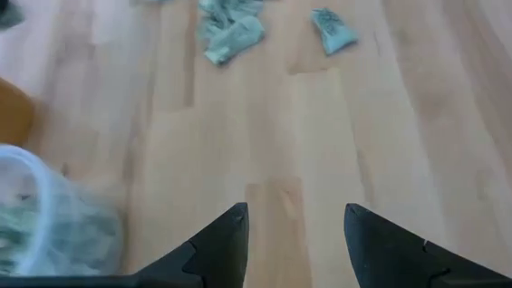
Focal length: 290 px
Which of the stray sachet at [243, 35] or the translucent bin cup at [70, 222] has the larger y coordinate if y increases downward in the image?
the translucent bin cup
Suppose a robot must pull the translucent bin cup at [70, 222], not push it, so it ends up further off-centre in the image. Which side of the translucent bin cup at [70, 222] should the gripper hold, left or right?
left
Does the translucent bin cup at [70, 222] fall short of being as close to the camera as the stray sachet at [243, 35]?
no
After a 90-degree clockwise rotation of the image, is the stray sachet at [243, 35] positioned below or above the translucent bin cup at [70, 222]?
below
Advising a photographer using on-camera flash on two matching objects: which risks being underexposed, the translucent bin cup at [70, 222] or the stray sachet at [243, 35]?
the stray sachet
